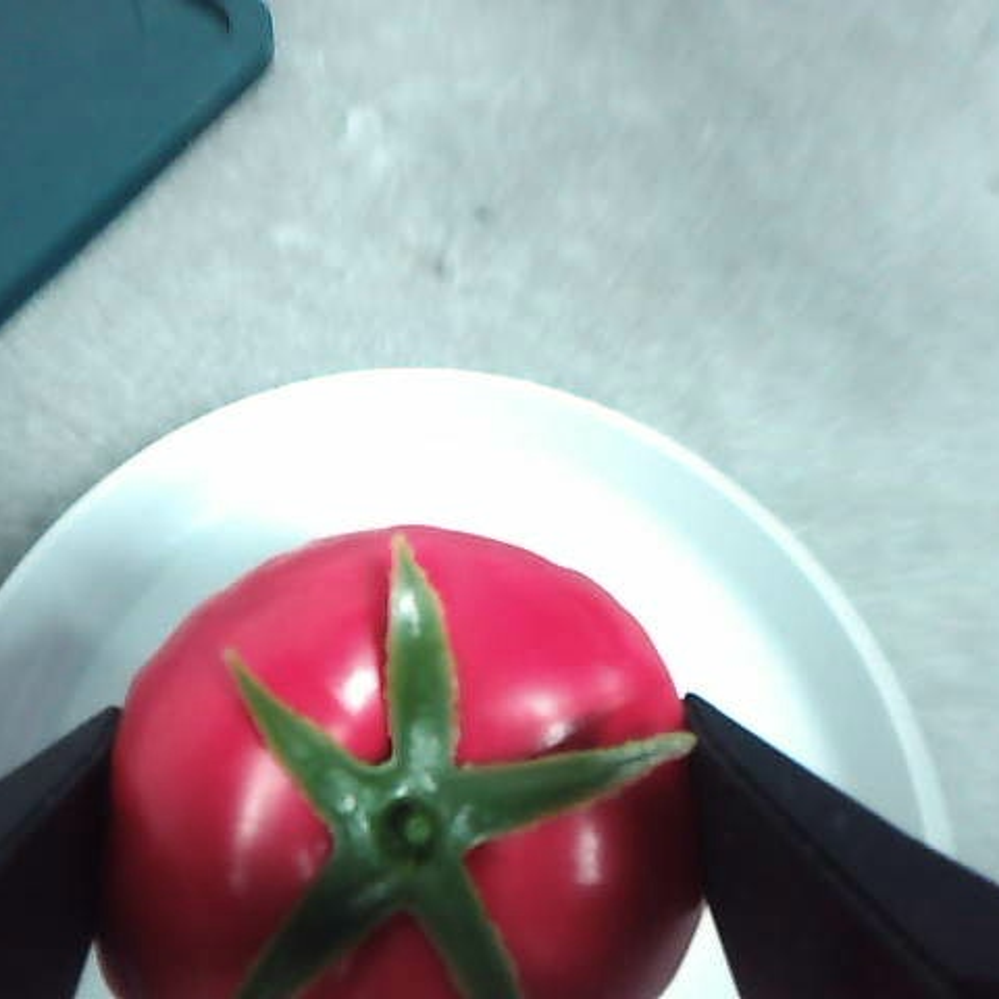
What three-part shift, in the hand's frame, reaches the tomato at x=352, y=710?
left by 0.3 inches, then up by 0.4 inches, then back by 0.4 inches
